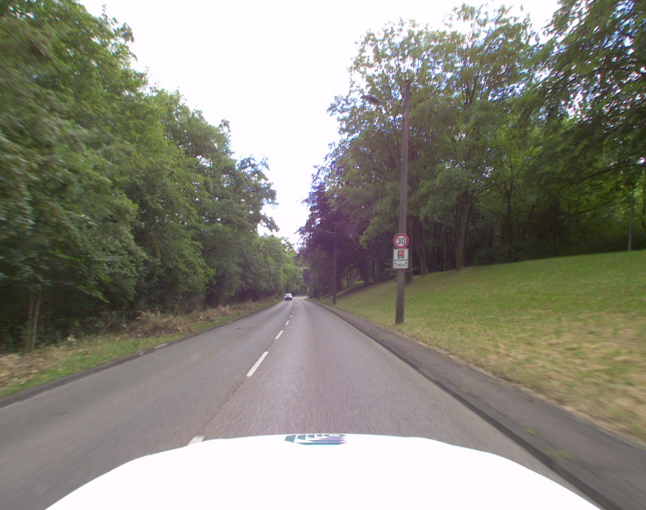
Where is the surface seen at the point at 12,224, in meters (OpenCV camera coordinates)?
(-5.80, -0.55, 6.84)

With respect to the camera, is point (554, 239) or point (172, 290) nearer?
point (172, 290)

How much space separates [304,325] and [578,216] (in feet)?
83.1

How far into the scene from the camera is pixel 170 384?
625 centimetres

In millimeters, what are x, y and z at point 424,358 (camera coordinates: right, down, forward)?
(2205, 2251, 8043)

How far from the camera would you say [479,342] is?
8652mm

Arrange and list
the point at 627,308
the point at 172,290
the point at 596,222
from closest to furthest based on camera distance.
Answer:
the point at 627,308
the point at 172,290
the point at 596,222

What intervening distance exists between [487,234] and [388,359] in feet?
166

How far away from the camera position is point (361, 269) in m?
61.9

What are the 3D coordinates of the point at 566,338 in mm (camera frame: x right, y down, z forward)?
(4652, 1602, 7207)

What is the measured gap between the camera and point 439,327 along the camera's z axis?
39.5 ft

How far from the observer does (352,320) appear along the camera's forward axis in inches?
756

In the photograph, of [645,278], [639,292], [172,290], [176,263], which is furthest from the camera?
[172,290]

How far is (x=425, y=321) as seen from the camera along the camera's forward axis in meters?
14.0

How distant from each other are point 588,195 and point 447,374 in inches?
1262

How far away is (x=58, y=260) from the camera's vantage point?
986 centimetres

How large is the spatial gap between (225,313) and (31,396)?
59.0 feet

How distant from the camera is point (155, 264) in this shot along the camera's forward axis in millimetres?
15622

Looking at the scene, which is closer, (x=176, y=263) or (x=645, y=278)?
(x=645, y=278)

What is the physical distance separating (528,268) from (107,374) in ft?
63.7

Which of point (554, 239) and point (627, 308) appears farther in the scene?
point (554, 239)

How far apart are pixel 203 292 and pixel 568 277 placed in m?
23.2

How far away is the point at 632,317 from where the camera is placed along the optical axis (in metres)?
7.73
